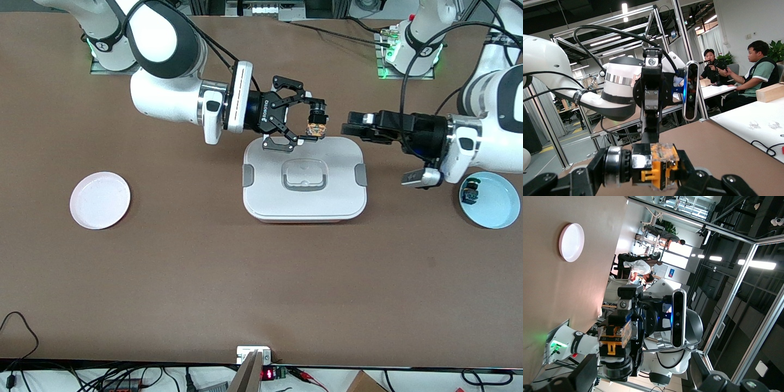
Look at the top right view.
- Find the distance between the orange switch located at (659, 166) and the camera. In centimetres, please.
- 13.2 centimetres, roughly.
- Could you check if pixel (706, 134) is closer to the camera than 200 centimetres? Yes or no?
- yes
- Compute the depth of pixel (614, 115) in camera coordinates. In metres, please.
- Maybe 0.406 metres.
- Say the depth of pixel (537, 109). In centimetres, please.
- Estimated at 107.3 centimetres.
